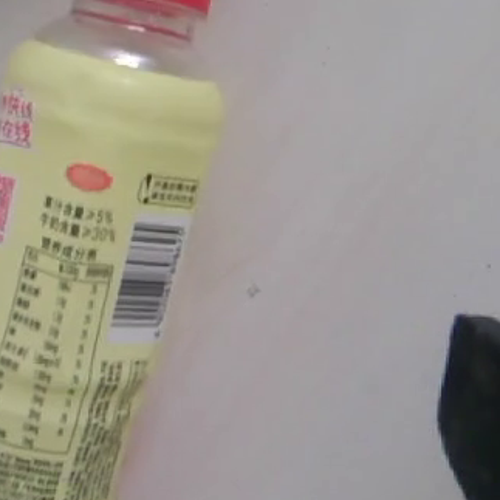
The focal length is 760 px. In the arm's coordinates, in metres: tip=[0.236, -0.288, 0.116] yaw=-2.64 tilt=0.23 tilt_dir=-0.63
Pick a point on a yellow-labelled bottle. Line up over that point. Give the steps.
Yellow-labelled bottle: at (110, 124)
Where the gripper would land: (191, 234)
Gap right in the picture ≈ -0.019 m
Gap up in the picture ≈ 0.031 m
Picture right, in the arm's axes = (cos(yaw), sin(yaw)) = (cos(-2.64), sin(-2.64)) = (-0.877, -0.481)
Picture up, in the arm's axes = (-sin(yaw), cos(yaw)) = (0.481, -0.877)
Move = gap right × picture right + gap up × picture up = -0.019 × (-0.877, -0.481) + 0.031 × (0.481, -0.877) = (0.032, -0.018) m
New position = tip + move = (0.236, -0.288) + (0.032, -0.018) = (0.268, -0.306) m
Length of the move = √(0.032² + (-0.018)²) = 0.037 m
Lined up to begin with (within 0.02 m)? 0.037 ≥ 0.02, so no
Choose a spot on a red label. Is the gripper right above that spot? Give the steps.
Red label: at (89, 178)
Where the gripper would land: (191, 234)
Gap right in the picture ≈ -0.025 m
Gap up in the picture ≈ 0.017 m
Picture right, in the arm's axes = (cos(yaw), sin(yaw)) = (cos(-2.64), sin(-2.64)) = (-0.877, -0.481)
Picture up, in the arm's axes = (-sin(yaw), cos(yaw)) = (0.481, -0.877)
Move = gap right × picture right + gap up × picture up = -0.025 × (-0.877, -0.481) + 0.017 × (0.481, -0.877) = (0.030, -0.003) m
New position = tip + move = (0.236, -0.288) + (0.030, -0.003) = (0.266, -0.291) m
Length of the move = √(0.030² + (-0.003)²) = 0.030 m
Lined up (within 0.02 m)? 0.030 ≥ 0.02, so no
